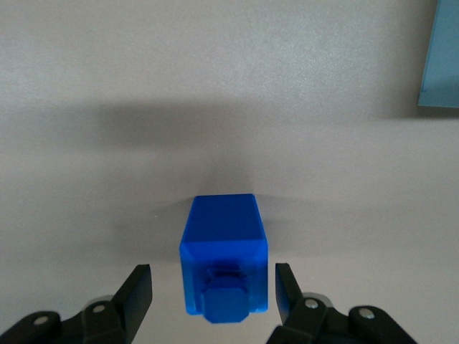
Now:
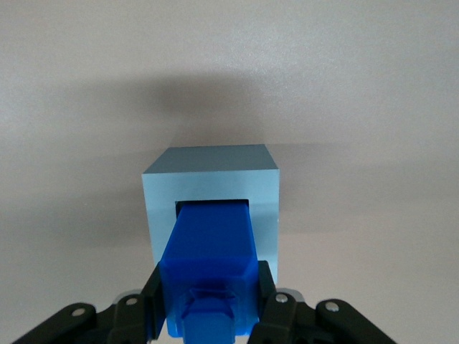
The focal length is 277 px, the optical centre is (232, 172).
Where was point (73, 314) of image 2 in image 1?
on the gripper
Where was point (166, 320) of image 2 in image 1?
on the gripper
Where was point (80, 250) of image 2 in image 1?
[267, 132]
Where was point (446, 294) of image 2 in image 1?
out of view
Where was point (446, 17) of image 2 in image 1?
out of view
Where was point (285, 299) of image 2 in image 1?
on the gripper
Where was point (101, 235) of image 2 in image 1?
[305, 108]
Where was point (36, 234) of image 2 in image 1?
[205, 102]
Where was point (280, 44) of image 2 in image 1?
out of view
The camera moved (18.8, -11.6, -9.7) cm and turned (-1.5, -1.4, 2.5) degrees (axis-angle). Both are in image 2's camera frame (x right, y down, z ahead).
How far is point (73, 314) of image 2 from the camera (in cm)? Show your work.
Match in image 1: it moves with the camera, so can't triangulate
Depth ≈ 9.7 cm
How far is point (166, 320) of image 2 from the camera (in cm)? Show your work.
Match in image 1: it moves with the camera, so can't triangulate
Depth ≈ 12.9 cm
